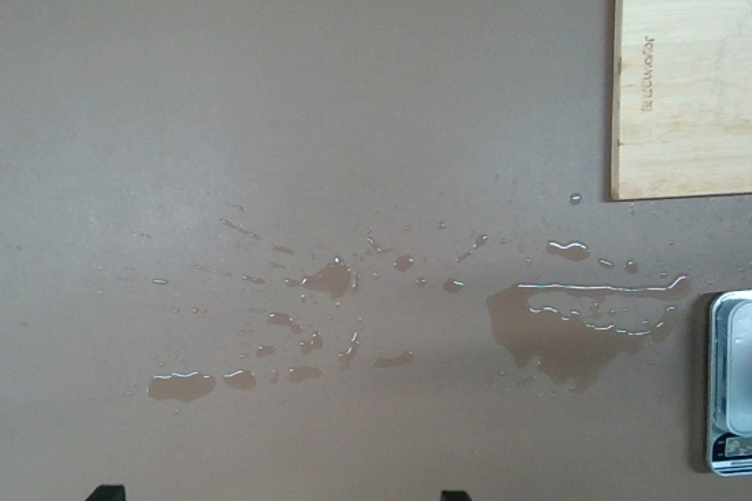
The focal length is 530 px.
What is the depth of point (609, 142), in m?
0.54
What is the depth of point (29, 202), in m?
0.55
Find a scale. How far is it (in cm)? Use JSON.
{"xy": [729, 408], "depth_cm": 55.0}
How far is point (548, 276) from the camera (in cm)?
56.3
